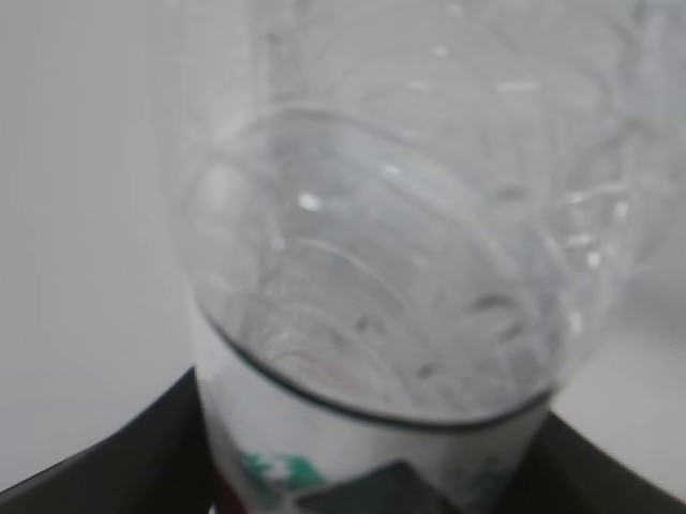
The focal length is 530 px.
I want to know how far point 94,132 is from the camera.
~31.1cm.

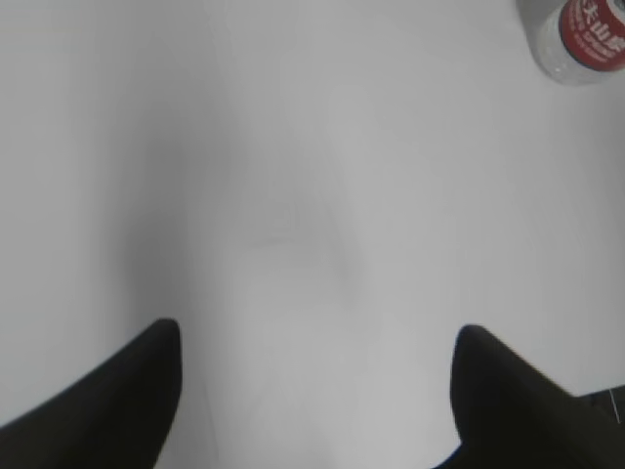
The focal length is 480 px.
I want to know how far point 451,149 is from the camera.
~35.2cm.

